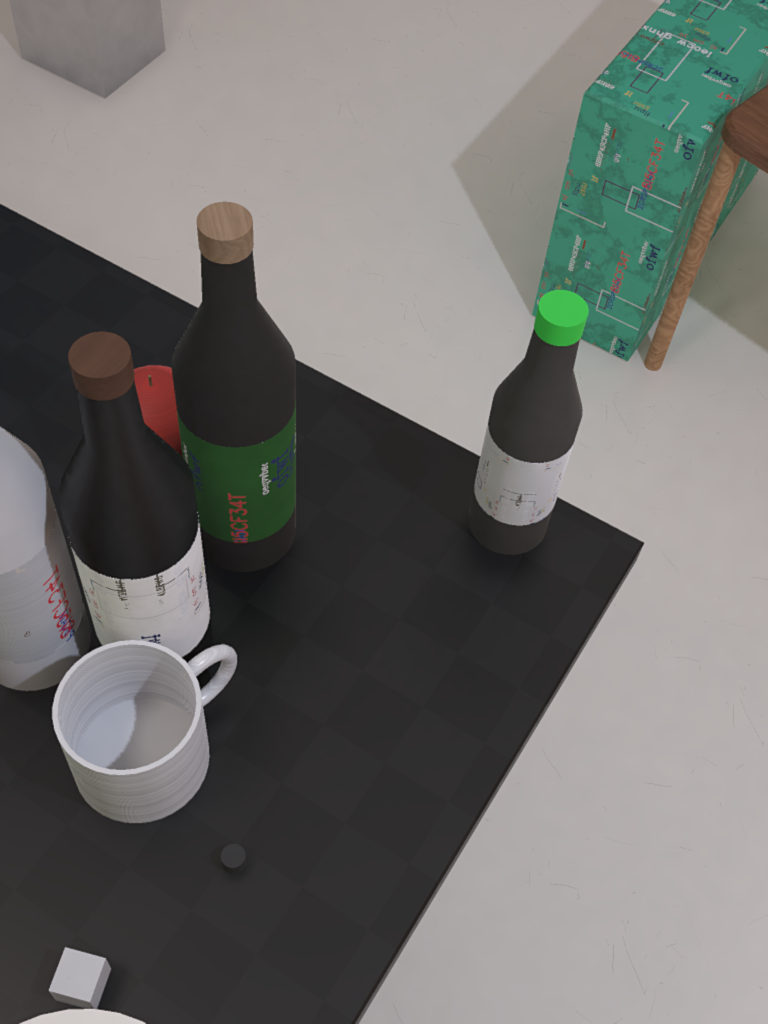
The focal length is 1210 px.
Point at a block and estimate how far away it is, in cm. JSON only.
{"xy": [80, 979], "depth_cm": 68.8}
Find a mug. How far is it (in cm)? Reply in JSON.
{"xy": [138, 726], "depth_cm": 79.8}
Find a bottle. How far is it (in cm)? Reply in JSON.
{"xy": [530, 432], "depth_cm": 77.8}
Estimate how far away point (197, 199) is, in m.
2.06
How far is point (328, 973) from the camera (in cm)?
72.2
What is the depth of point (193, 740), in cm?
72.3
